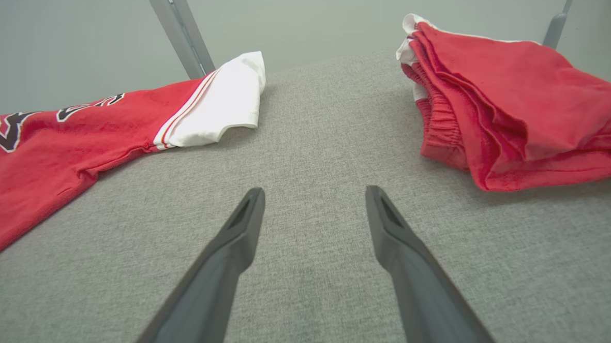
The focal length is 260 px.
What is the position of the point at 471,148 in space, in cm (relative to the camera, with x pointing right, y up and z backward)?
(9.4, 1.3, -14.4)

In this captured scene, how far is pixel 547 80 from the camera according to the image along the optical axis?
19.6 centimetres

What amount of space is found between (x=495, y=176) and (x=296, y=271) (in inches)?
4.82

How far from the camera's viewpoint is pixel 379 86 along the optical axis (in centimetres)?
27.3

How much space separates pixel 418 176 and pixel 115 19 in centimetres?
72.1

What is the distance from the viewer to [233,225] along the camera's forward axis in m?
0.085

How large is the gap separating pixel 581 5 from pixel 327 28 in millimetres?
705

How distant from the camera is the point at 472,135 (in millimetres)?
143

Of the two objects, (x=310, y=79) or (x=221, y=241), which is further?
(x=310, y=79)

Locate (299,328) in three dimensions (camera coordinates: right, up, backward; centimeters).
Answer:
(-0.3, -7.8, -12.4)

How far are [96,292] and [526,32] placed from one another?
104.8 centimetres

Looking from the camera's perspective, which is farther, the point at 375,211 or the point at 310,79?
the point at 310,79

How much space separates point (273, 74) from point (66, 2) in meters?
0.538

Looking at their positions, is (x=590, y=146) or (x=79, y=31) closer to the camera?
(x=590, y=146)

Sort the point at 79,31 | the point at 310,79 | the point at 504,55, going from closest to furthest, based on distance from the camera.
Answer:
the point at 504,55, the point at 310,79, the point at 79,31

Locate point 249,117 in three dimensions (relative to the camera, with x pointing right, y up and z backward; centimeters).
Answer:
(-5.1, 5.0, -23.3)

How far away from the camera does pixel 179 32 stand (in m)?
0.596

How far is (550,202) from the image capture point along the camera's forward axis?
147 mm

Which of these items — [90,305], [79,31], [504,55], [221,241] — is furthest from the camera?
[79,31]

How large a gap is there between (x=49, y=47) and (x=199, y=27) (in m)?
0.354

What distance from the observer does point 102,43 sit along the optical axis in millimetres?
583

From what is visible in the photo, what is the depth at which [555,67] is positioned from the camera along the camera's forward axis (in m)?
0.213

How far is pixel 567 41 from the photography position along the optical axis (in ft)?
2.342
